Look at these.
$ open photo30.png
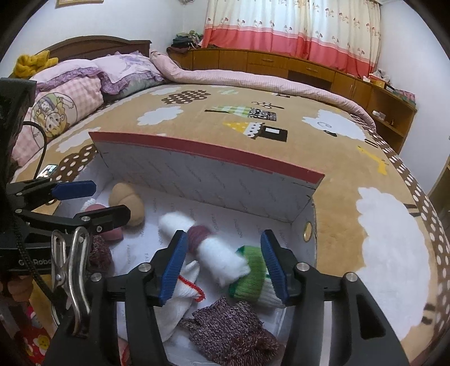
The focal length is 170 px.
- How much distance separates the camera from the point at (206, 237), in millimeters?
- It's 140 mm away.
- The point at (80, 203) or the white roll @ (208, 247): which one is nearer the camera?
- Pretty sure it's the white roll @ (208, 247).
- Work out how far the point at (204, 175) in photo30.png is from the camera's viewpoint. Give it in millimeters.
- Its depth is about 171 mm.
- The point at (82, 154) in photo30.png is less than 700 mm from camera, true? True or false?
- true
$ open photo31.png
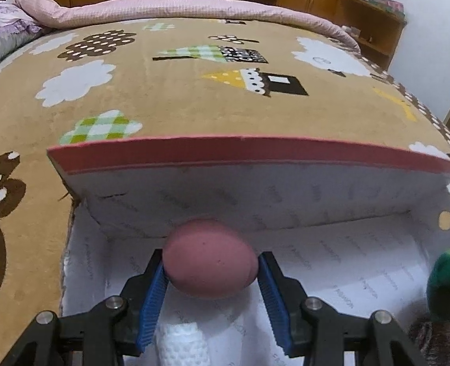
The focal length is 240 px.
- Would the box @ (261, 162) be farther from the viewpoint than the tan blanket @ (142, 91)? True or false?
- false
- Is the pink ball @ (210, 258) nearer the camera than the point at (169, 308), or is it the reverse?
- The pink ball @ (210, 258) is closer.
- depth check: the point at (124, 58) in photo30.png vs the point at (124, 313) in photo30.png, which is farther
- The point at (124, 58) in photo30.png.
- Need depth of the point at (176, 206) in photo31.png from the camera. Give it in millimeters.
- About 120 mm from the camera.
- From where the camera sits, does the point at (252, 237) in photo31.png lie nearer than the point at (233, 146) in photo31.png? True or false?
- false
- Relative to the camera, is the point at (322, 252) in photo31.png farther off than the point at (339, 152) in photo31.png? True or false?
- true
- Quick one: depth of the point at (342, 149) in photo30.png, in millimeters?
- 377 mm or so.
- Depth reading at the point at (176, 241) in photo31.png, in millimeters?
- Depth: 98 mm.
